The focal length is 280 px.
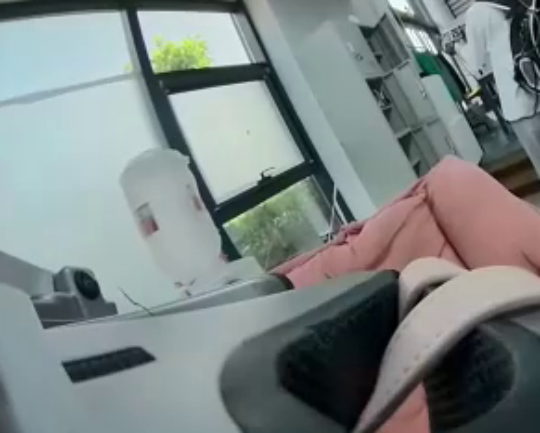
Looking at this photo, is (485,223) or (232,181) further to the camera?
(232,181)

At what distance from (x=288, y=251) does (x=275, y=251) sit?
0.332 ft

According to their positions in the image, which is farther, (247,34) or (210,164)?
(247,34)

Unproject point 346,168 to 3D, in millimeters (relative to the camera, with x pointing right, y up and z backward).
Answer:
(546, 347, -2061)

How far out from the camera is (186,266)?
3.759 ft

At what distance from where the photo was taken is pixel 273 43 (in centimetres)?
203.9

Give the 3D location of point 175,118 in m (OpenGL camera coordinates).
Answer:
(-0.596, 0.552, -1.753)

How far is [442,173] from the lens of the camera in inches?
21.50

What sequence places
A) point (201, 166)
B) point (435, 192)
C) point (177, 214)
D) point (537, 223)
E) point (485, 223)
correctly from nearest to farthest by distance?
point (537, 223), point (485, 223), point (435, 192), point (177, 214), point (201, 166)

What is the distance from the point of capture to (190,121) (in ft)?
6.104

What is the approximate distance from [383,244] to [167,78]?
1.767m

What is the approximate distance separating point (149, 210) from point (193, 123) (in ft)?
3.101

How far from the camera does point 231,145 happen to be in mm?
1981

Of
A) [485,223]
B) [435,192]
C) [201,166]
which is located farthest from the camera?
[201,166]

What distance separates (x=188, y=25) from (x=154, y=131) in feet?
3.016

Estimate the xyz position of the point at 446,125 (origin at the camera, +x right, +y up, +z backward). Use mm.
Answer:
(1177, 598, -1607)

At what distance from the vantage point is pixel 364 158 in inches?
74.89

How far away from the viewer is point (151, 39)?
1.825 meters

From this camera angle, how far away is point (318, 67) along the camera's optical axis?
1825mm

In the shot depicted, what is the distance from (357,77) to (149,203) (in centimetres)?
137.3

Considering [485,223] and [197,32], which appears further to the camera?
[197,32]

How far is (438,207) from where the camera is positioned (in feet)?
1.776

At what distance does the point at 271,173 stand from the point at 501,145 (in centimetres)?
244.1
